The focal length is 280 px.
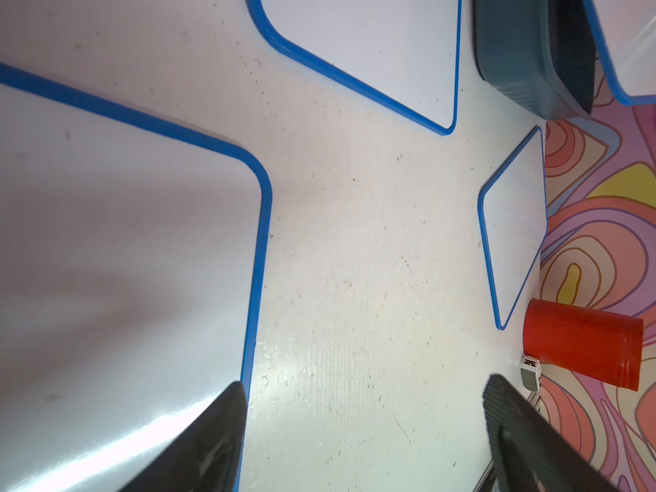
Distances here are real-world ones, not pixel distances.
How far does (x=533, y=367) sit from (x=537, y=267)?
0.592ft

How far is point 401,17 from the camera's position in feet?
0.67

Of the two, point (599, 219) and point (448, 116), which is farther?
point (599, 219)

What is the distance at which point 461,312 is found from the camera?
12.02 inches

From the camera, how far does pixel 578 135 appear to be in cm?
50.1

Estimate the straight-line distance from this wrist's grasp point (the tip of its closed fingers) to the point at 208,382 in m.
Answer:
0.08

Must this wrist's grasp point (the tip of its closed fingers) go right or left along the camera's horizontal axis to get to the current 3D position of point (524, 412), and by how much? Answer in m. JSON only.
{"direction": "right", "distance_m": 0.044}

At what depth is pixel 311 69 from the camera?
0.529 ft

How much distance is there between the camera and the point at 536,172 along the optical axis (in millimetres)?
469

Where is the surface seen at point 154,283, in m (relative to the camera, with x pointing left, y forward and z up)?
(0.071, 0.122, -0.014)

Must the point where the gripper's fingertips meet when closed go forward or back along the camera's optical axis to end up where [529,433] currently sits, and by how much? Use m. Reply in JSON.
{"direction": "back", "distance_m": 0.029}

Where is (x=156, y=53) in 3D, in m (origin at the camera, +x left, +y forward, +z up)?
(0.068, 0.117, 0.072)

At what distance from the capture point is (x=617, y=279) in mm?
469

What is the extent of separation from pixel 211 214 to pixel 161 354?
0.196ft

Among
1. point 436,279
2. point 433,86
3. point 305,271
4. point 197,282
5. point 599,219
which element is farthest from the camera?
point 599,219

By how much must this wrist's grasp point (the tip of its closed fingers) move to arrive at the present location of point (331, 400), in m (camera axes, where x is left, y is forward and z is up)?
(0.007, 0.092, -0.049)

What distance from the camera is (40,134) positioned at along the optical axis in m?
0.10

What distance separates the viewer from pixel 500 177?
14.10 inches

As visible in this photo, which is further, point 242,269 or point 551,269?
point 551,269

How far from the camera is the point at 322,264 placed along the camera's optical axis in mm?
176

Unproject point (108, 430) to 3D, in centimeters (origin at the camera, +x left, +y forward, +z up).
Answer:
(8.4, 11.6, -6.6)

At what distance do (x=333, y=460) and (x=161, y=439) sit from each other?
0.384ft

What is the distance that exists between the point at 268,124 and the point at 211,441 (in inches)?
5.09

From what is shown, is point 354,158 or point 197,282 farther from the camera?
point 354,158

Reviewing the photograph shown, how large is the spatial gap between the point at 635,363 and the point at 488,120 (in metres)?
0.40

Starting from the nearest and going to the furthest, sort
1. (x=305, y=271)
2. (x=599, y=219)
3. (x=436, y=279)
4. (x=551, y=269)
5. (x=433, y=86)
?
(x=305, y=271) → (x=433, y=86) → (x=436, y=279) → (x=599, y=219) → (x=551, y=269)

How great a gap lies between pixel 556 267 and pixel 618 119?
28.4cm
